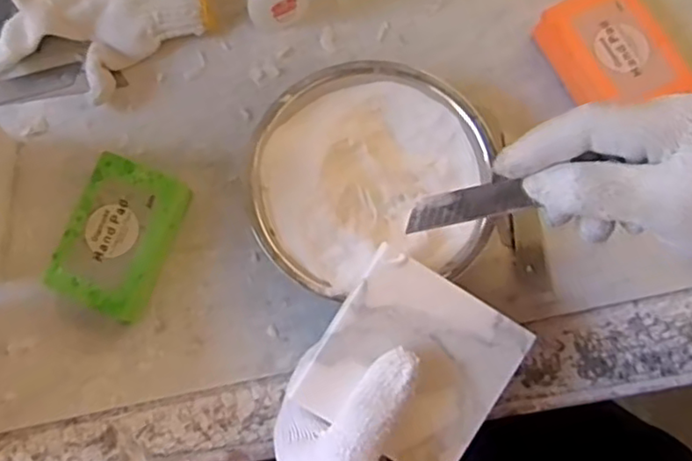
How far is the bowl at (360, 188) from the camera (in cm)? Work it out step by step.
Edge pixels: (248, 174), (492, 174)
Actual span ≈ 15.3 cm
Span in the image = 492 − 248 = 244 px
Focal length ≈ 630 px
Distance = focal length × actual span ÷ span in the image = 630 × 15.3 ÷ 244 = 39.5 cm
